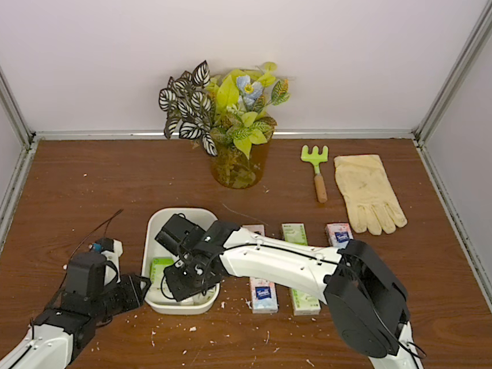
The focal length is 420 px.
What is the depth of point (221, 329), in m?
0.877
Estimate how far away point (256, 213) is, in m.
1.068
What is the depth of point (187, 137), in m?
0.945
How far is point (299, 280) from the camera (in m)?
0.555
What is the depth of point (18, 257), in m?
0.992
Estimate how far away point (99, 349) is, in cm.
85.1
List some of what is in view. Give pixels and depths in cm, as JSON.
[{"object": "amber vase with plants", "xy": [229, 110], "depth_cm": 98.3}]
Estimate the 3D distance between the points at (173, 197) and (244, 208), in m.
0.190
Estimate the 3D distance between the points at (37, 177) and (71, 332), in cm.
63.2
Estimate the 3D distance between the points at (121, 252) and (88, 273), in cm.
16.3
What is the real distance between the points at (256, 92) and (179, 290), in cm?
47.5
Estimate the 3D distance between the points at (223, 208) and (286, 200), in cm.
17.1
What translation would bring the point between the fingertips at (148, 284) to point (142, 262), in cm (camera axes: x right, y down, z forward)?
-1.5, -4.1, 1.9
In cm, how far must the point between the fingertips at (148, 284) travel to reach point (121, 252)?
10.1
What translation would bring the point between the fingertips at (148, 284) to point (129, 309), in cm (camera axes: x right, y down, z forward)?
-2.3, 2.1, -9.9
